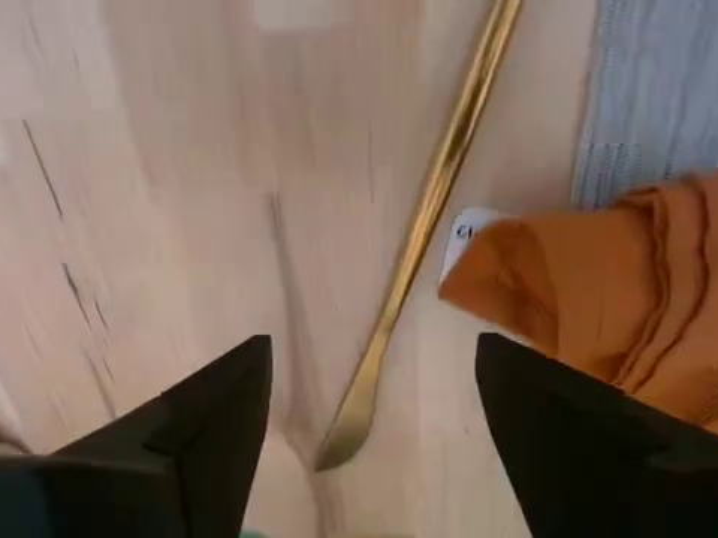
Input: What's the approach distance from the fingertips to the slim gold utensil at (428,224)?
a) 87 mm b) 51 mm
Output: b
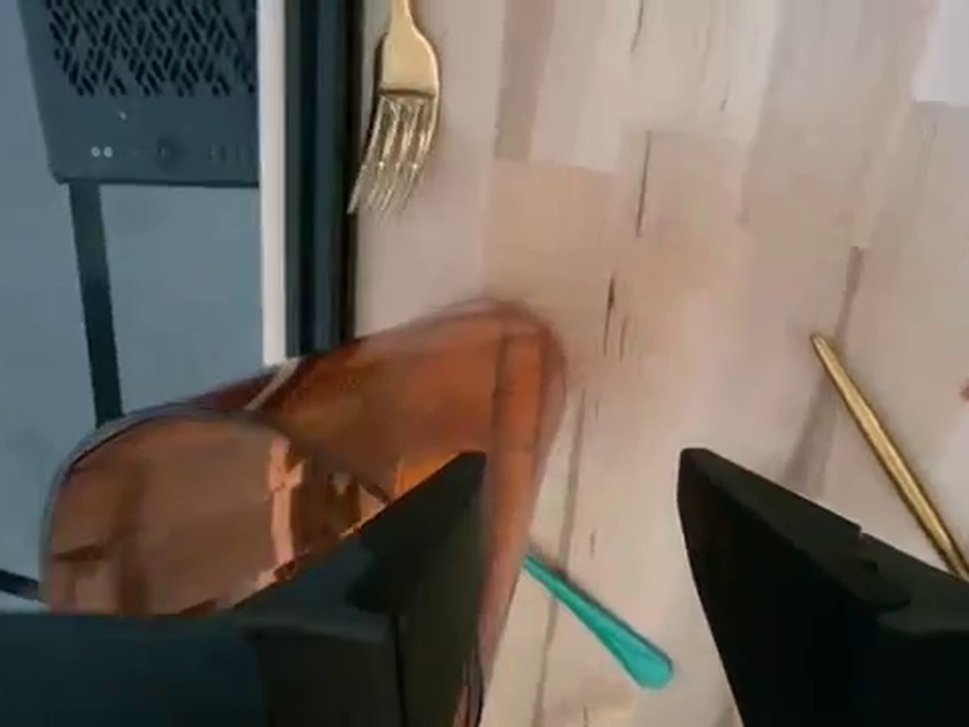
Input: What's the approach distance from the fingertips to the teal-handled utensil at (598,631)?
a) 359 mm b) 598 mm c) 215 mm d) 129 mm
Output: d
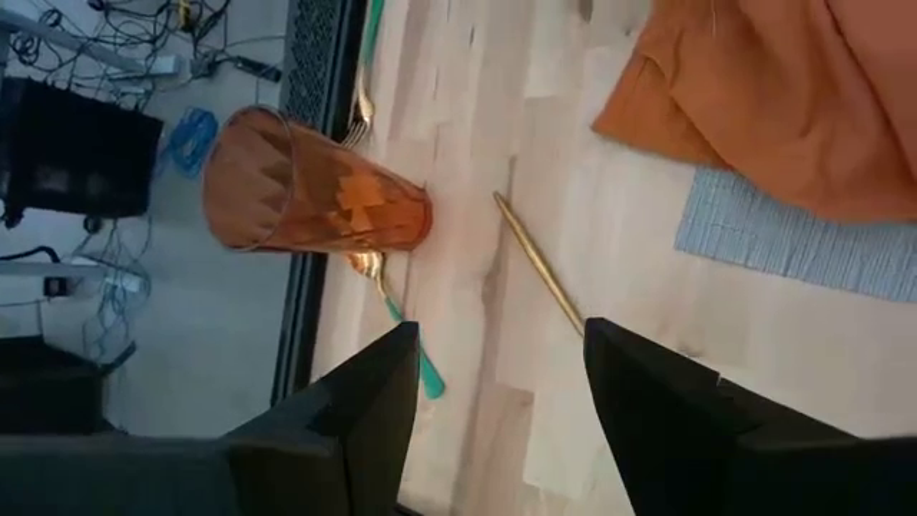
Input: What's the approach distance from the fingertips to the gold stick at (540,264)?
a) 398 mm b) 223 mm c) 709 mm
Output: b
